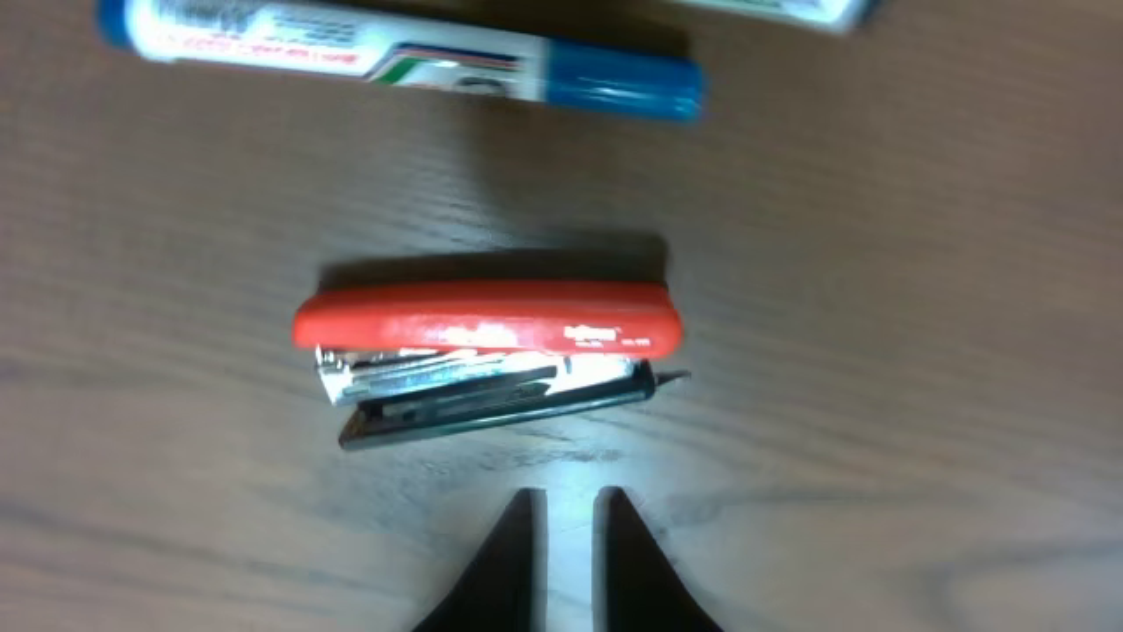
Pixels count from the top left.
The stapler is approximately 0.04 m in width.
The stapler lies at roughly 0.16 m from the camera.
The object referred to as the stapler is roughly 0.10 m long.
